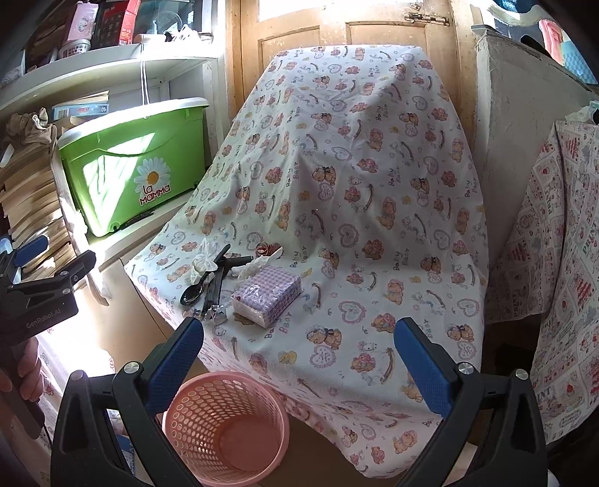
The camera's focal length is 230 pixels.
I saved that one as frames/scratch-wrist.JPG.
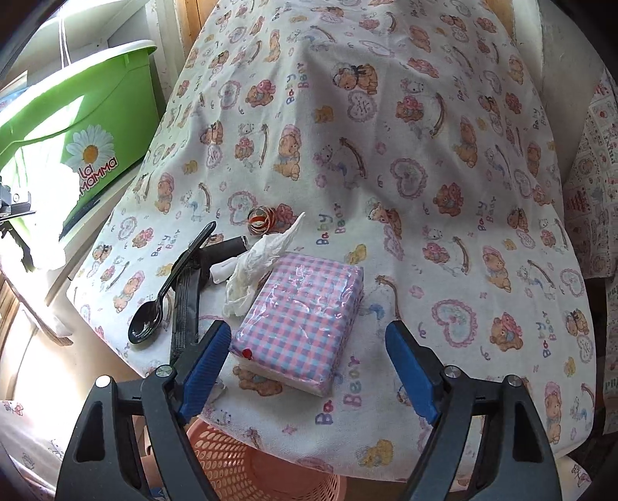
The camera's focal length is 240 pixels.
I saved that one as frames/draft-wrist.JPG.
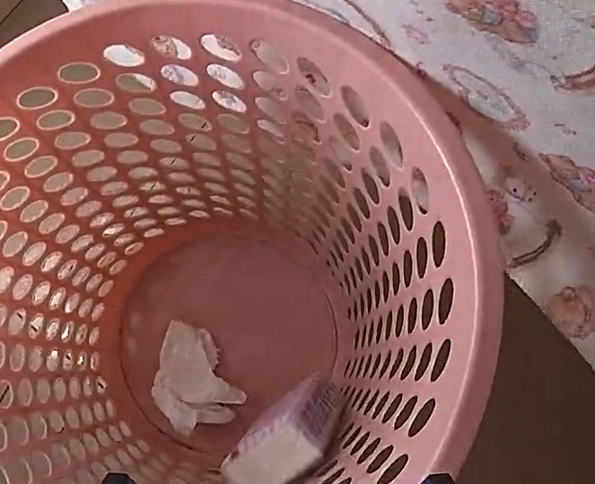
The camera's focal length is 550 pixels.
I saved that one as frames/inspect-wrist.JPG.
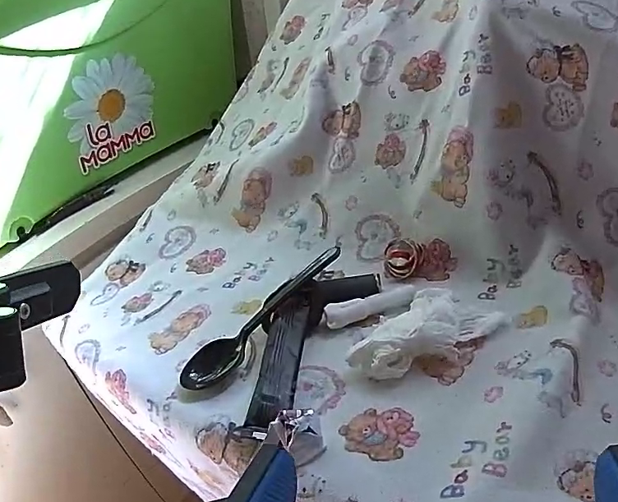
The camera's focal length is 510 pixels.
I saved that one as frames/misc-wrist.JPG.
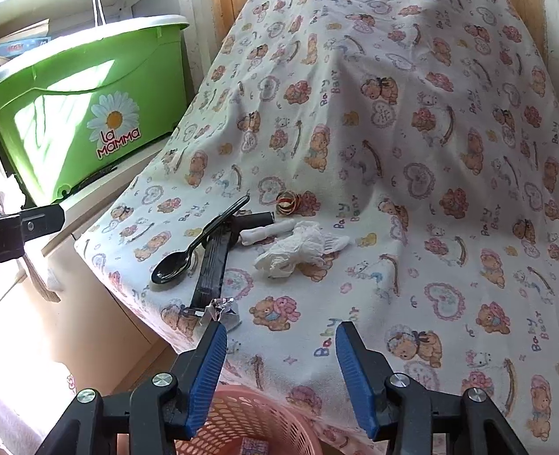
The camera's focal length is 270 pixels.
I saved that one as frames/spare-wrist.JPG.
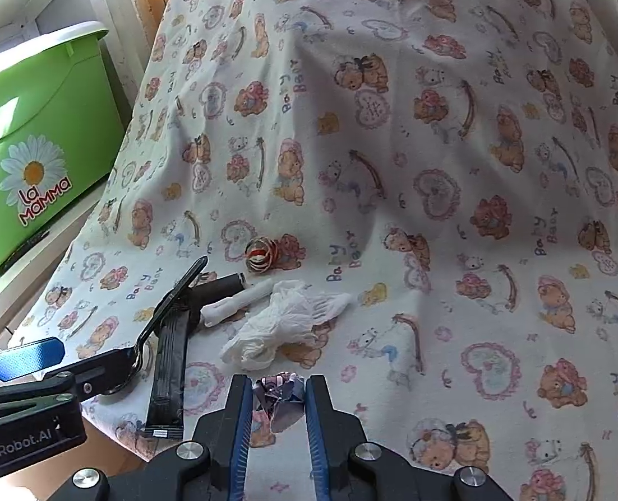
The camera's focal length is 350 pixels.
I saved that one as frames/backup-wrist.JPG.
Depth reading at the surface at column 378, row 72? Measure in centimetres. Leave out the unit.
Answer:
21.3
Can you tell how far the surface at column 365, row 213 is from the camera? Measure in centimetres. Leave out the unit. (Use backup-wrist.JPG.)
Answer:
23.7
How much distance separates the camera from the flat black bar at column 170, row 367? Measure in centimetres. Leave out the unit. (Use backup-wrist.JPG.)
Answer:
18.0
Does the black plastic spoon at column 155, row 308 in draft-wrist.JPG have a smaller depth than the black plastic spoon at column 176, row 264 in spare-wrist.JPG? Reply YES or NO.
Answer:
YES
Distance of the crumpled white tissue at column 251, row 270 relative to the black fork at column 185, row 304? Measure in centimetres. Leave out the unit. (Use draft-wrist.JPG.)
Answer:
5.7
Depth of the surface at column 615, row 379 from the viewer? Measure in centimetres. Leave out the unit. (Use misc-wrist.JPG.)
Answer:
19.3
